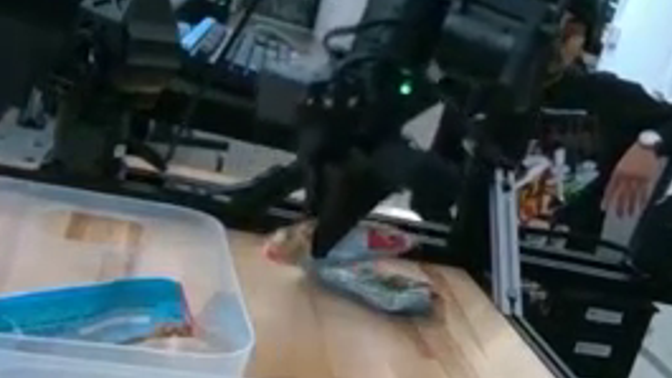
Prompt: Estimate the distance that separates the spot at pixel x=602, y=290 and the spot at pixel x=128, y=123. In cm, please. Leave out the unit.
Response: 54

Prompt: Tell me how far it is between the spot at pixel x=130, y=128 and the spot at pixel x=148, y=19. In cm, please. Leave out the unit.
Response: 11

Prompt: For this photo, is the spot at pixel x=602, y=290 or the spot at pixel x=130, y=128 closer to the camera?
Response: spot at pixel x=130, y=128

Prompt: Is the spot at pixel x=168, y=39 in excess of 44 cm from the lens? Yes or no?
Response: Yes.

